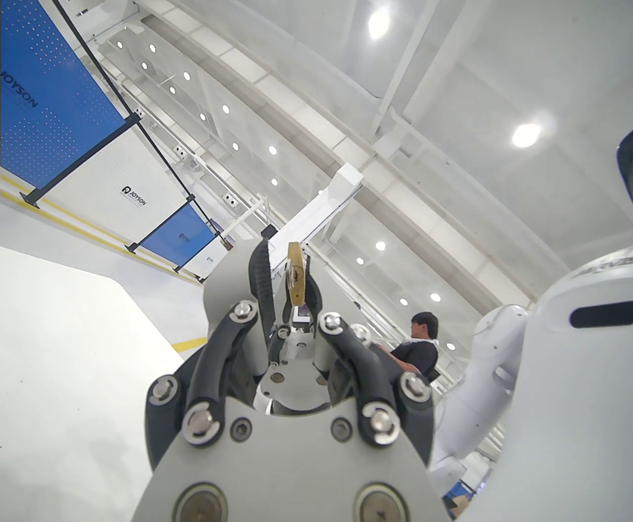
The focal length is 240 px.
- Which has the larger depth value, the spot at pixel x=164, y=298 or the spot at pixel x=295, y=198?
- The spot at pixel x=295, y=198
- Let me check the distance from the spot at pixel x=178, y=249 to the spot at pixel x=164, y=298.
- 151 centimetres
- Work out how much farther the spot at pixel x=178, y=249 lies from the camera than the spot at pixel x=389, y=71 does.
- 144 centimetres
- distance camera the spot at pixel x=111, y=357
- 40 centimetres
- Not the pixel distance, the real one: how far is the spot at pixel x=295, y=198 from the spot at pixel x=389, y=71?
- 346 centimetres
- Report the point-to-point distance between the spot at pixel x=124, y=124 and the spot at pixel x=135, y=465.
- 259 centimetres
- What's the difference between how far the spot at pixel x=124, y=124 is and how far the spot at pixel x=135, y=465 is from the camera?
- 168 centimetres
